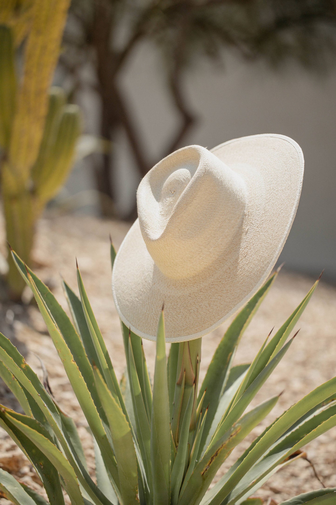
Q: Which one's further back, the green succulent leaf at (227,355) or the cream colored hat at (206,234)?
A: I think the green succulent leaf.
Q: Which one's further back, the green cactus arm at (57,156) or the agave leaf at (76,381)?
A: I think the green cactus arm.
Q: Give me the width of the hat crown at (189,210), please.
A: I'd put it at 14.7 cm.
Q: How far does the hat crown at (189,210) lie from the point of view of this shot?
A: Looks like 89.4 cm.
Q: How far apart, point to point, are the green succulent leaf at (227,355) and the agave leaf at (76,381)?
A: Somewhere around 30.4 cm.
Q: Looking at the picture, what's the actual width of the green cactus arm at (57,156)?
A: About 9.5 cm across.
